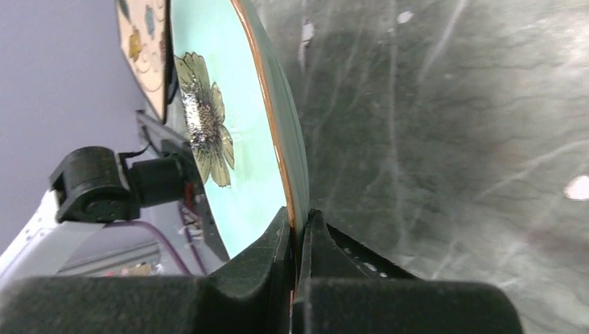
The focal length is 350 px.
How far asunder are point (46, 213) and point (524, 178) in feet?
1.588

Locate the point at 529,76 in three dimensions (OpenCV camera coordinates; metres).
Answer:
(0.089, -0.034, 0.125)

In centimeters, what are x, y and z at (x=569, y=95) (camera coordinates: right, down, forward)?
(9.7, -2.5, 11.6)

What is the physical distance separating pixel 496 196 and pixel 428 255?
5.2cm

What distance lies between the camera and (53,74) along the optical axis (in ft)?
2.083

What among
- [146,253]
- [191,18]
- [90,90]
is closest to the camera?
[191,18]

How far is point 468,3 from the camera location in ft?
0.457

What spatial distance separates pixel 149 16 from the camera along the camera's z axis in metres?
0.426

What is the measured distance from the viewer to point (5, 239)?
658mm

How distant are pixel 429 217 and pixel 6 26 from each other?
28.25 inches

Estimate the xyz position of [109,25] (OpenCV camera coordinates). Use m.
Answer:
(-0.340, -0.260, 0.661)

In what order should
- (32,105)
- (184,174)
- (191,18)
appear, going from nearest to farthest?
1. (191,18)
2. (184,174)
3. (32,105)

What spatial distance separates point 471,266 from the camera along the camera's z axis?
159 mm

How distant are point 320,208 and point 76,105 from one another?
60.4 centimetres

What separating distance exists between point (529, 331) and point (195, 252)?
0.465m

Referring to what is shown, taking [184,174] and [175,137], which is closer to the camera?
[184,174]

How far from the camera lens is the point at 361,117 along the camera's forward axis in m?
0.203

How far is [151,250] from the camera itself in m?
0.790

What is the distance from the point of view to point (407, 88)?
0.172 m

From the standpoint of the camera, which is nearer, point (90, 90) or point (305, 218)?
point (305, 218)

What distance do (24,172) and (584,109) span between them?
0.789 m

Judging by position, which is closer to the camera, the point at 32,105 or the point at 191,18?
the point at 191,18

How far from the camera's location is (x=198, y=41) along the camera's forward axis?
21.9 centimetres
